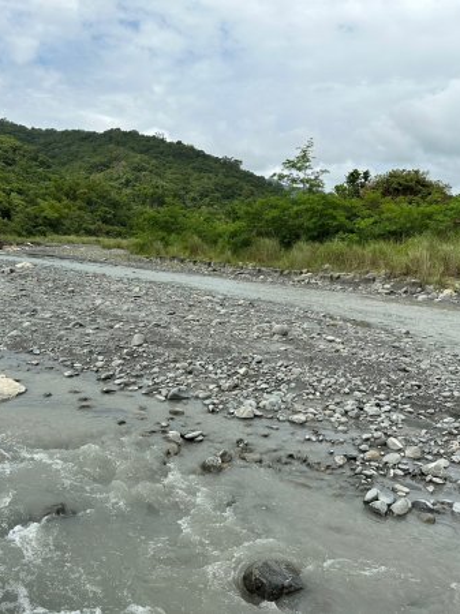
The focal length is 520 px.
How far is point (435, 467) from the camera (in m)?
5.344
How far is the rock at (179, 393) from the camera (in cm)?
733.2
